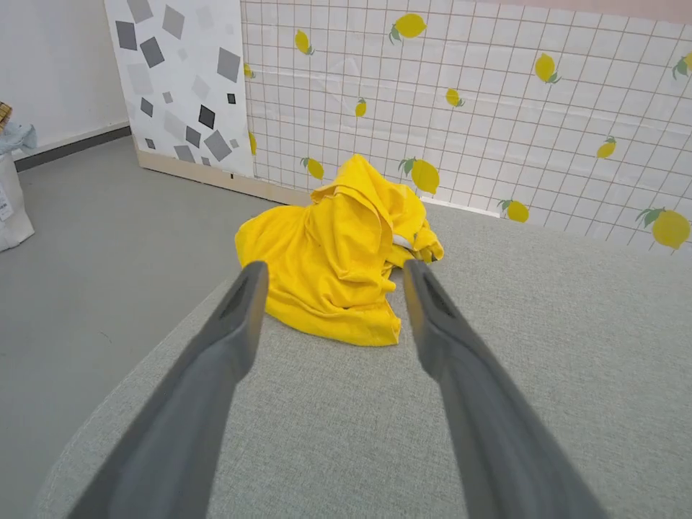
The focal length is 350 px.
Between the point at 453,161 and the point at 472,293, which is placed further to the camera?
the point at 453,161

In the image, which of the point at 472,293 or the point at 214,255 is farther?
the point at 214,255

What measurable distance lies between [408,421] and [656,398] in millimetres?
183

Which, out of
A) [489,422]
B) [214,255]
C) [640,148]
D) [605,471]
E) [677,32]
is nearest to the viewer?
[489,422]

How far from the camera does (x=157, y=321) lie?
0.796 meters

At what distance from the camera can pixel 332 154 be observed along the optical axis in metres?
1.058

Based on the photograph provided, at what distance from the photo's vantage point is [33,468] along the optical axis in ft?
1.741

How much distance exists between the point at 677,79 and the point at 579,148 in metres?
0.211

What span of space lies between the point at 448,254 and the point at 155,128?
4.162ft

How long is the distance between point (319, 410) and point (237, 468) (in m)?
0.062

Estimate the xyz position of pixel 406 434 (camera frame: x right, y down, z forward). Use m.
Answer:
(0.039, 0.113, 0.233)

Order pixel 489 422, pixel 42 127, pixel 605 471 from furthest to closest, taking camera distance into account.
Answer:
pixel 42 127 → pixel 605 471 → pixel 489 422

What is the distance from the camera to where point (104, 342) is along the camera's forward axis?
73.9 cm

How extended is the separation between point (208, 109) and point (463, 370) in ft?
4.118

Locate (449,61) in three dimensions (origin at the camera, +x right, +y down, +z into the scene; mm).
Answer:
(245, -471, 828)

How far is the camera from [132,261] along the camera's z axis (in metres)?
0.956

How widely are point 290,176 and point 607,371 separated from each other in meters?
1.023

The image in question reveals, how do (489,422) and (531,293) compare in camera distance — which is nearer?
(489,422)

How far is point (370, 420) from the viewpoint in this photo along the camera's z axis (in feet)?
0.784

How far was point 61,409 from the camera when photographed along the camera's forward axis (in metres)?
0.613

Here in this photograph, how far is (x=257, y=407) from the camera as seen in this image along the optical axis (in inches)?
9.61

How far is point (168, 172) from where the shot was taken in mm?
1339

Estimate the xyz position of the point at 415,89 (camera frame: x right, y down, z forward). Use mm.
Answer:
(175, -433, 884)
